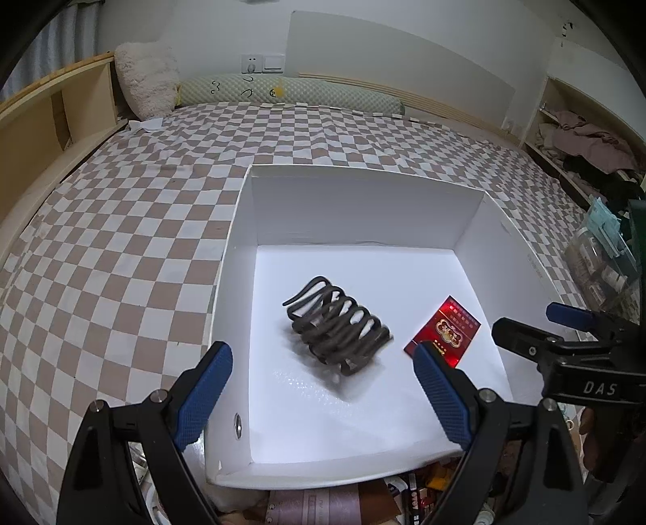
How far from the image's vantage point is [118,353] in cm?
19.2

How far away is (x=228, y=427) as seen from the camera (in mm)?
126

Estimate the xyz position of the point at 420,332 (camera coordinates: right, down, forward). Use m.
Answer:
(0.101, 0.057, 0.235)

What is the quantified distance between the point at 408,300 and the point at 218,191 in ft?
1.114

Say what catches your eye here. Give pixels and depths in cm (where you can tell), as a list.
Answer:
- open white box [363,210]: 28.8 cm
- long green bolster [291,91]: 71.2 cm
- brown-and-white checkered bedspread [141,226]: 30.5 cm
- fluffy pillow [147,77]
- red cigarette pack [444,335]: 23.6 cm

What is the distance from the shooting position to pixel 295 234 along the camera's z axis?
0.307m

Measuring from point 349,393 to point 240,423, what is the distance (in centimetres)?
10.4

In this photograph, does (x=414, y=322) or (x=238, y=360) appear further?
(x=414, y=322)

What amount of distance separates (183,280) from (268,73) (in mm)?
935

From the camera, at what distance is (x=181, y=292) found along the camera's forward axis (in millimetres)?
258

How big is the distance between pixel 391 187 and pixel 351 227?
0.240 feet

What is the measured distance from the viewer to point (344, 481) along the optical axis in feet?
0.260

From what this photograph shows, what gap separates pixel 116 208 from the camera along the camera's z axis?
0.314 metres

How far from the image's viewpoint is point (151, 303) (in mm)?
240

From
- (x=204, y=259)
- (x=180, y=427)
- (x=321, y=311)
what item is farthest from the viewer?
(x=204, y=259)

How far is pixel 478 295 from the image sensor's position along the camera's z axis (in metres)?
0.301

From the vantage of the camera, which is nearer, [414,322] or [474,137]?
[414,322]

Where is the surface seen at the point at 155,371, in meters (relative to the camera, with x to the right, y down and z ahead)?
(-0.165, 0.094, 0.195)
